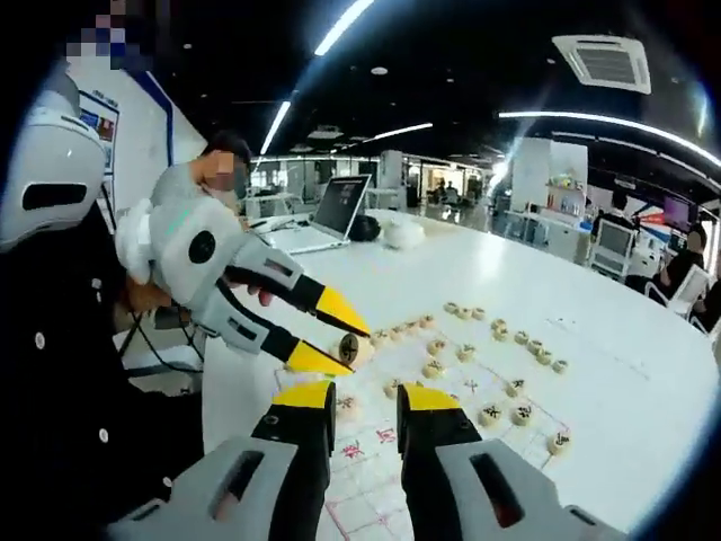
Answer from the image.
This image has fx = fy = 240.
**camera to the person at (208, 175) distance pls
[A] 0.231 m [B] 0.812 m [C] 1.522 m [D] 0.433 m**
B

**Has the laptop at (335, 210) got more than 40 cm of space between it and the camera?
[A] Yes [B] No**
A

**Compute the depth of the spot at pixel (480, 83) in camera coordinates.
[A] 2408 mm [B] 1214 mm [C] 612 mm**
A

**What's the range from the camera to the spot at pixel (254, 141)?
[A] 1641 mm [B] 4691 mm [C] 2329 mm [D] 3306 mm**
B

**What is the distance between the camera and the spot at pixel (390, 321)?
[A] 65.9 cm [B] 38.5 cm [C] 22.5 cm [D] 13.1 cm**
B

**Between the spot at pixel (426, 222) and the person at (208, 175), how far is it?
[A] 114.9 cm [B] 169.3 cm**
A

